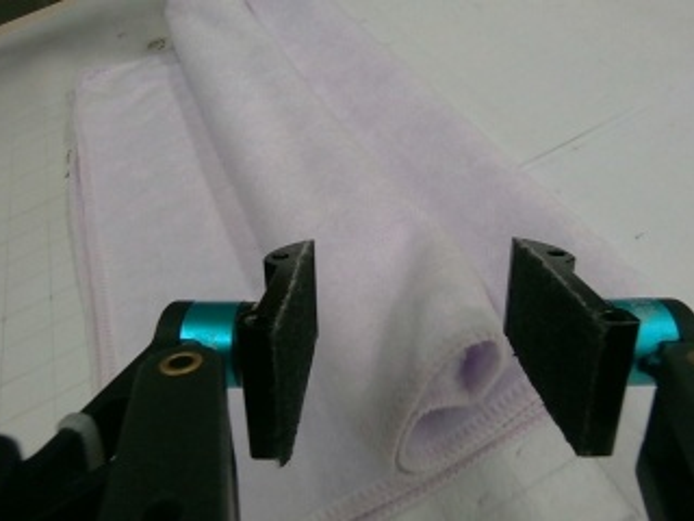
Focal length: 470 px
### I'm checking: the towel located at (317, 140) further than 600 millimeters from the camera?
no

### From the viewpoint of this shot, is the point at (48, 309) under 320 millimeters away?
yes

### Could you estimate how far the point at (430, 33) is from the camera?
303 millimeters

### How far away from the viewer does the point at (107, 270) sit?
230 millimeters

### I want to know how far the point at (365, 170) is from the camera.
200 millimeters

